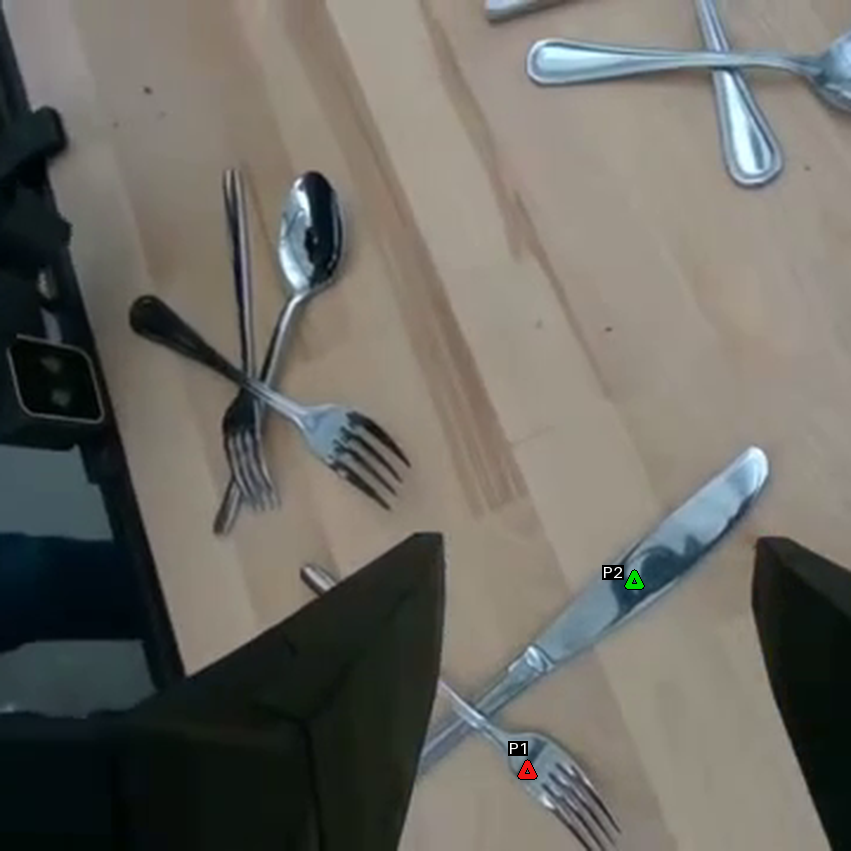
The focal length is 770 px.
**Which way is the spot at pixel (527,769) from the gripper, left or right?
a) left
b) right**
a

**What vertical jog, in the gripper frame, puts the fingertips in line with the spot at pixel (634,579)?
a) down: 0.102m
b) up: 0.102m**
a

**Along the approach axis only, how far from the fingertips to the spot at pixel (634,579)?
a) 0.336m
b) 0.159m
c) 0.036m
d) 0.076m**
b

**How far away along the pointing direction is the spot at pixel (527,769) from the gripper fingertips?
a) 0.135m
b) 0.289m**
a

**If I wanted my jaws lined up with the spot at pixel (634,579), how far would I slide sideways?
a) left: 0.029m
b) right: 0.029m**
b

